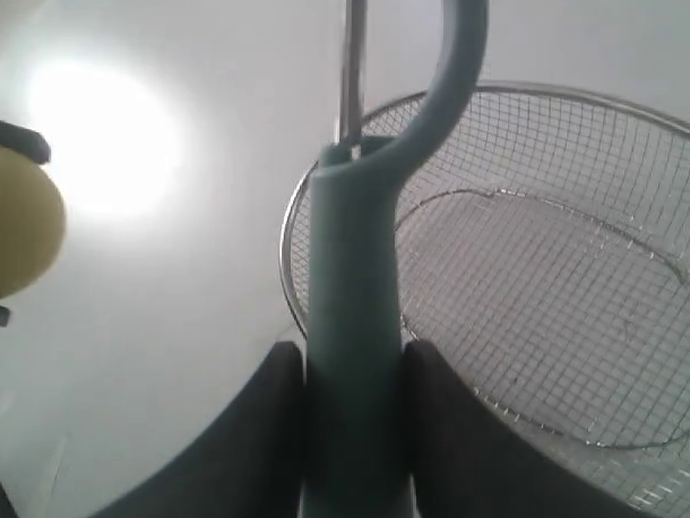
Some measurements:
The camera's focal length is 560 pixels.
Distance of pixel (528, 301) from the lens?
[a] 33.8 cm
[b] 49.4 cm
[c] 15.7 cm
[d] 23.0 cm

[a]

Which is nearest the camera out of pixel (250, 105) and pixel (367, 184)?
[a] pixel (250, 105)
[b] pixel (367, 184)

[b]

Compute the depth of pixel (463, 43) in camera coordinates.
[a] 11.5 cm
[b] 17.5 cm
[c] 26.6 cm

[a]

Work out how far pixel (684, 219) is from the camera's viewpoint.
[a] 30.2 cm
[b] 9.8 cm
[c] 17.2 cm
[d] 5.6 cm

[a]

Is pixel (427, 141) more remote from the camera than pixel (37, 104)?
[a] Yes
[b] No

[b]

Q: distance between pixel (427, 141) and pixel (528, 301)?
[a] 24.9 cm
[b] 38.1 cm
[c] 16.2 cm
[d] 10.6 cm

[a]

